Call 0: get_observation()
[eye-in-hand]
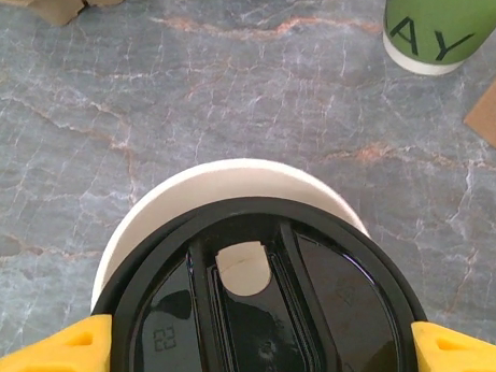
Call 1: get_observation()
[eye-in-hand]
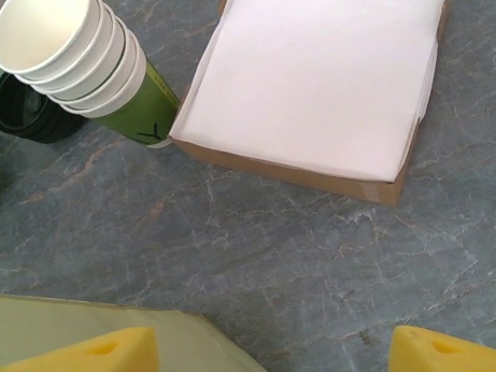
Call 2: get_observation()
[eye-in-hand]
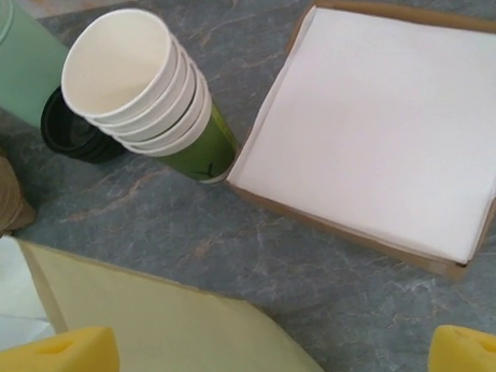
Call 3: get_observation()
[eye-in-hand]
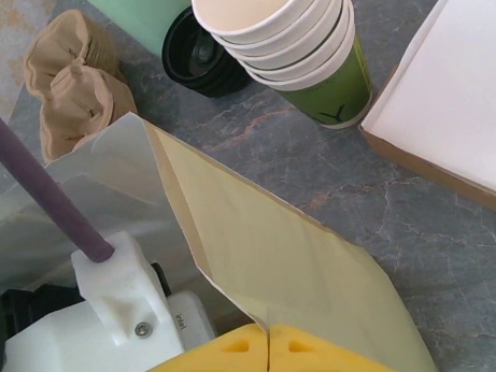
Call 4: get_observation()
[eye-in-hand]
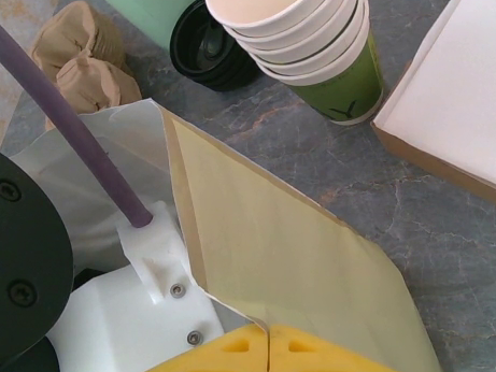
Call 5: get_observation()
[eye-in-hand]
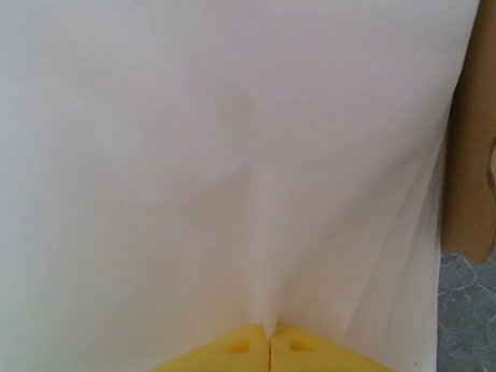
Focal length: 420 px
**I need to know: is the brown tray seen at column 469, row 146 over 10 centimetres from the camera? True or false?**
False

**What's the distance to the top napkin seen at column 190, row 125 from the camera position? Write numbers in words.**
Nine centimetres

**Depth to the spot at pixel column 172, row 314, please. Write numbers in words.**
Nine centimetres

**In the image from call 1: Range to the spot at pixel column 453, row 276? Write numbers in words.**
Thirty-two centimetres

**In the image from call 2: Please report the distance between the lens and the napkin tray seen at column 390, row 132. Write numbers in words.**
Thirty-five centimetres

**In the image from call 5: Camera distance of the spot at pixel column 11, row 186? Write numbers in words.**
Nine centimetres

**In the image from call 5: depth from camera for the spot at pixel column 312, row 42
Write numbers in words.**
Eight centimetres

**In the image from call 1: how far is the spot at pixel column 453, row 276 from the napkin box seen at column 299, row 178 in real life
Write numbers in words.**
Fifteen centimetres

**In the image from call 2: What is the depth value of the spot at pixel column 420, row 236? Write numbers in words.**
Thirty-one centimetres

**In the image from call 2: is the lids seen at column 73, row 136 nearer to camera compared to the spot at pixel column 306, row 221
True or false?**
False

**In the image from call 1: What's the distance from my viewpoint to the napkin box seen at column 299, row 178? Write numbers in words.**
Thirty-seven centimetres

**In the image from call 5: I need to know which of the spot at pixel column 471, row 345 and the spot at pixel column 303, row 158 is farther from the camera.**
The spot at pixel column 471, row 345

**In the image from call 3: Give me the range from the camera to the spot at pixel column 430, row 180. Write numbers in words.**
Thirty-three centimetres

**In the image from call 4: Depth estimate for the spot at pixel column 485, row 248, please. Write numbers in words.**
Thirty centimetres

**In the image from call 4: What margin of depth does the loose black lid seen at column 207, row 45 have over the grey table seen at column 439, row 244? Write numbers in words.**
Thirteen centimetres

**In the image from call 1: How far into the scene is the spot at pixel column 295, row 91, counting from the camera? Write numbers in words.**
Thirty-seven centimetres

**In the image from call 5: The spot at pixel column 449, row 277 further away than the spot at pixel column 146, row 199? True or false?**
True

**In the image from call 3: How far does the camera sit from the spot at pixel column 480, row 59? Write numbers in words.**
Twenty-nine centimetres

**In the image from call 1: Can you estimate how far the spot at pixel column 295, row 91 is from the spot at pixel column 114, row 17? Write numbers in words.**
Sixteen centimetres

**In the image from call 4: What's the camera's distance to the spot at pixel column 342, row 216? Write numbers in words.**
Thirty-six centimetres

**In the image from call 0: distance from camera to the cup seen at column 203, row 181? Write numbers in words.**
Fourteen centimetres

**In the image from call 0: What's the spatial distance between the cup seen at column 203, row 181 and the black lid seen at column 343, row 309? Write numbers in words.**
Seven centimetres

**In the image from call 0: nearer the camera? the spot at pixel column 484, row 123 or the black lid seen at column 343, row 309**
The black lid seen at column 343, row 309

